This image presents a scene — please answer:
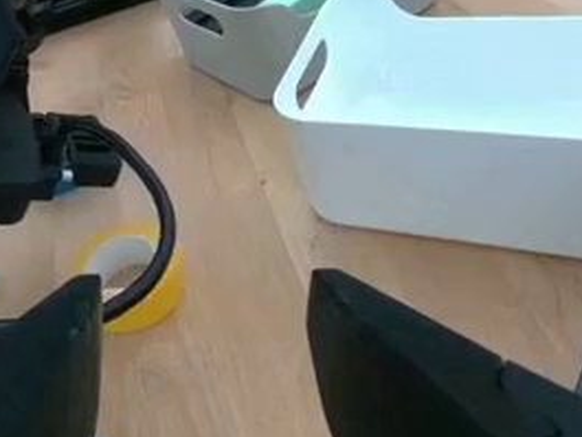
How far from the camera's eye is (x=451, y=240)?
401 mm

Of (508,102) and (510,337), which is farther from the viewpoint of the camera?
(508,102)

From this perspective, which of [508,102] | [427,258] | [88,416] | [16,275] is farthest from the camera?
[508,102]

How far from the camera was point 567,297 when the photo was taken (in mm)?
367

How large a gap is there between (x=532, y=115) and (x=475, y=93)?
0.112ft

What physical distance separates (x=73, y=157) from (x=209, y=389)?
0.449ft

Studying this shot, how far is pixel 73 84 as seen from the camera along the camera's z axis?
1.917ft

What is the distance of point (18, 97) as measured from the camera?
0.288 meters

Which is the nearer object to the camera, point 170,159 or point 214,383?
point 214,383

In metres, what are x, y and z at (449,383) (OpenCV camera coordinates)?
(0.015, 0.016, 0.075)

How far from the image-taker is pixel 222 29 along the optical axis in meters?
0.487

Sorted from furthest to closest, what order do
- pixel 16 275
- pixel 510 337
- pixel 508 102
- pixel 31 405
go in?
pixel 508 102 > pixel 16 275 > pixel 510 337 > pixel 31 405

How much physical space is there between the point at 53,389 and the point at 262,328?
0.311 m

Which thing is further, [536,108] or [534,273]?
[536,108]

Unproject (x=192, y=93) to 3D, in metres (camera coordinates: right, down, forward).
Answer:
(-0.077, -0.097, 0.543)

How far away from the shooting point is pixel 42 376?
0.068 m

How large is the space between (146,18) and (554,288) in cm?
43.5

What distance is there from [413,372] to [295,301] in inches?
12.18

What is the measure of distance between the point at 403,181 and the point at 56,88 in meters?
0.341

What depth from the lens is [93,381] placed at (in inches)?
3.63

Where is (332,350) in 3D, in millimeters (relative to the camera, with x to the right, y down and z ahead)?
(5, 17, 99)

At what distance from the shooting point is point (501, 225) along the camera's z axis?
0.378m

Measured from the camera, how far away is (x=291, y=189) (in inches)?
17.66
